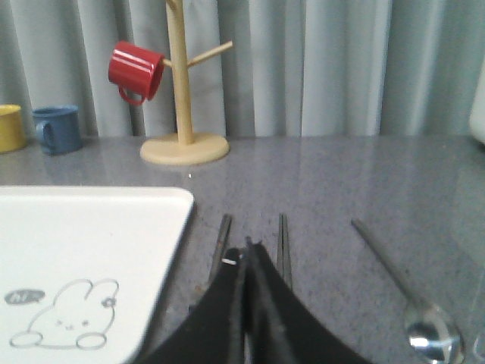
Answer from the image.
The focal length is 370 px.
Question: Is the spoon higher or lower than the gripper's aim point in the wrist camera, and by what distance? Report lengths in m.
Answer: Down by 0.122 m.

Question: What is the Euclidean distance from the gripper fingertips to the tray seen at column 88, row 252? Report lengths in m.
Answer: 0.287 m.

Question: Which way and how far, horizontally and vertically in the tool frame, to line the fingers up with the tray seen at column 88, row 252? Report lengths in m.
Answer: Left by 0.150 m, down by 0.125 m.

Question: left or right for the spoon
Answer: Right.

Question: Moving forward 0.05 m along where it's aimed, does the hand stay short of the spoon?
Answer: Yes.

